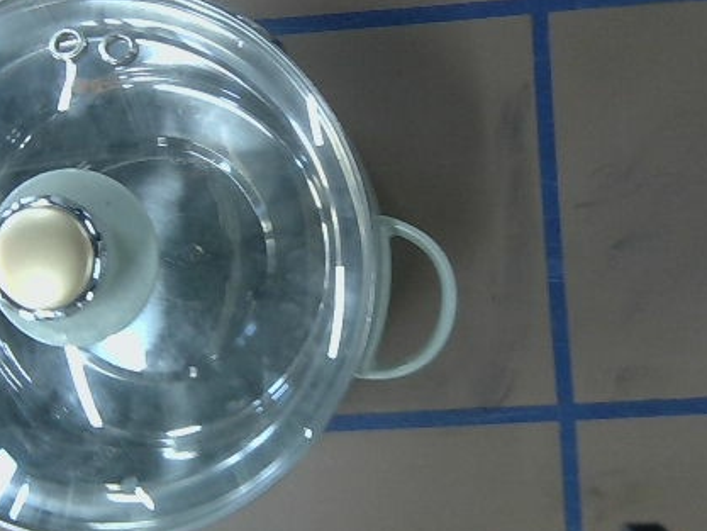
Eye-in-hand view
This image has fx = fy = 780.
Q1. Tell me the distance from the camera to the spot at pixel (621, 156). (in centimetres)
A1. 46.1 cm

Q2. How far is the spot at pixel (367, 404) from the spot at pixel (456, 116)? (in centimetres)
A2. 17.9 cm

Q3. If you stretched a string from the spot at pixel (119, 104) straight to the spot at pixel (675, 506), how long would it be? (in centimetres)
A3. 38.1 cm

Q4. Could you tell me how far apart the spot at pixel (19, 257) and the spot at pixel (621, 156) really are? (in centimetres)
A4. 33.8 cm

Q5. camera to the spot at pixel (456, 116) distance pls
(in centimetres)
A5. 46.3 cm

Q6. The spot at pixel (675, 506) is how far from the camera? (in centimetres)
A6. 46.4 cm

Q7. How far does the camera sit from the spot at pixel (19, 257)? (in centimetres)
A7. 27.0 cm

